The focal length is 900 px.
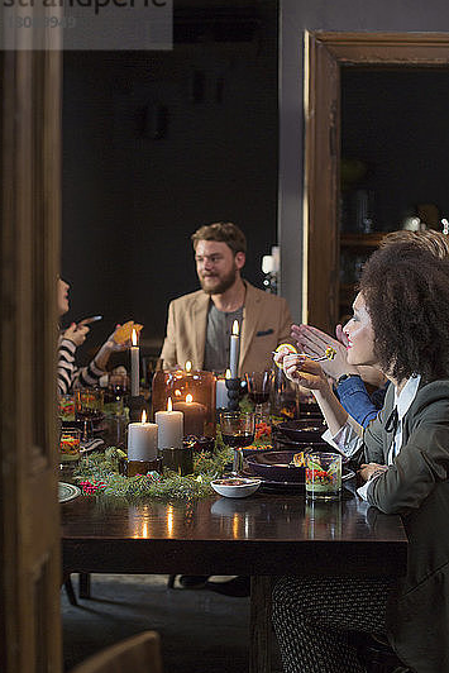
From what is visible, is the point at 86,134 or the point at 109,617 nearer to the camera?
the point at 109,617

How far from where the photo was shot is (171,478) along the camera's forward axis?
2.04m

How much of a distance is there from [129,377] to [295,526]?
5.41 ft

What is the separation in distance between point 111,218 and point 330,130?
7.66ft

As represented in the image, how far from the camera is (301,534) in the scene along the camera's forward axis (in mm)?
1683

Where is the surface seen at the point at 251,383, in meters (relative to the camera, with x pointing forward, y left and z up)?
(2.91, -0.09, -0.15)

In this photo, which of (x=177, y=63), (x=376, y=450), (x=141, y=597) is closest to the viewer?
(x=376, y=450)

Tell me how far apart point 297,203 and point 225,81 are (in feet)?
7.17

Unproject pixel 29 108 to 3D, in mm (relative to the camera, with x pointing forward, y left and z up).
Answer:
(779, 168, 197)

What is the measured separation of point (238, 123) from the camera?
6.34m

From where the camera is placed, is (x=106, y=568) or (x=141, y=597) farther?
(x=141, y=597)

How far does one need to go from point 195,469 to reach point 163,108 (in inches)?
181

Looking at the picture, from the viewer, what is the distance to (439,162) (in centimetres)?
693

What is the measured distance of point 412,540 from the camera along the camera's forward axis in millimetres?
1824

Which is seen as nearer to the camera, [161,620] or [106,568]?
[106,568]

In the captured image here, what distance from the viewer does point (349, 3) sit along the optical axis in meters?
4.43

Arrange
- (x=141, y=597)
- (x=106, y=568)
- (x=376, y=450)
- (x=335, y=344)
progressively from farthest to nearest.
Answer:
(x=141, y=597) > (x=335, y=344) > (x=376, y=450) > (x=106, y=568)

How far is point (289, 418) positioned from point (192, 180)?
357cm

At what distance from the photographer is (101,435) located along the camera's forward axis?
2.78 m

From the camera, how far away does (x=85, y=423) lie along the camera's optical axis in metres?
2.61

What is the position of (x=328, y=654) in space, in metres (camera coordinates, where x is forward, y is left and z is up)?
(1.93, -0.22, -0.68)

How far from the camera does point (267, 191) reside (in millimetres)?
6344

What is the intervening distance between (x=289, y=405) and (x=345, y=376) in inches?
14.7
